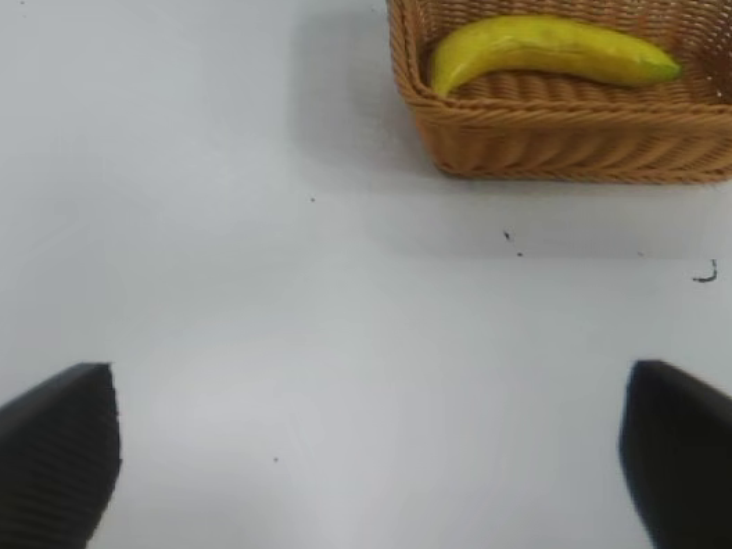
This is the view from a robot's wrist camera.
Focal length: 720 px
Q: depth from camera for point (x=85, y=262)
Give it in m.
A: 0.351 metres.
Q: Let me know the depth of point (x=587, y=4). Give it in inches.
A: 17.3 inches.
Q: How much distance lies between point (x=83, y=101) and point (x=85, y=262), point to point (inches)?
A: 4.5 inches.
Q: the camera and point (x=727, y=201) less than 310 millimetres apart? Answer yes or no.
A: No.
